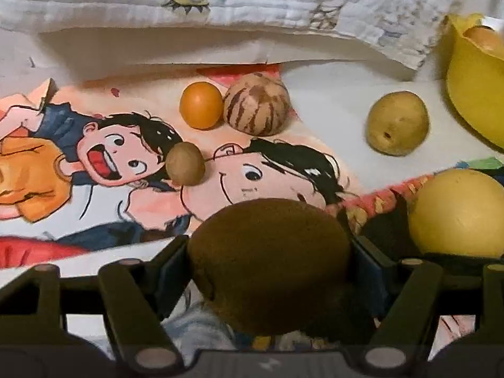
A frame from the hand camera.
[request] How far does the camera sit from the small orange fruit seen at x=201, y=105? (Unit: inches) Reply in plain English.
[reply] The camera is separated from the small orange fruit seen at x=201, y=105 by 11.3 inches.
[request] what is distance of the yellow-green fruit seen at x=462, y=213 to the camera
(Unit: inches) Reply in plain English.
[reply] In this image, the depth of the yellow-green fruit seen at x=462, y=213 is roughly 6.8 inches.
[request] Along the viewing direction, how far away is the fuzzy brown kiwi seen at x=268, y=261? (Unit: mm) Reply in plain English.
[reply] The fuzzy brown kiwi seen at x=268, y=261 lies at roughly 126 millimeters from the camera.
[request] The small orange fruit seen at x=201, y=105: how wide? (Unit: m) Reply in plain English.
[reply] The real-world width of the small orange fruit seen at x=201, y=105 is close to 0.033 meters.
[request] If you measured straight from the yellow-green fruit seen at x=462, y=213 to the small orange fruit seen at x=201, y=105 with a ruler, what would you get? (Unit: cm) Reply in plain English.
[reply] Measured in 3D, the distance from the yellow-green fruit seen at x=462, y=213 to the small orange fruit seen at x=201, y=105 is 19.5 centimeters.
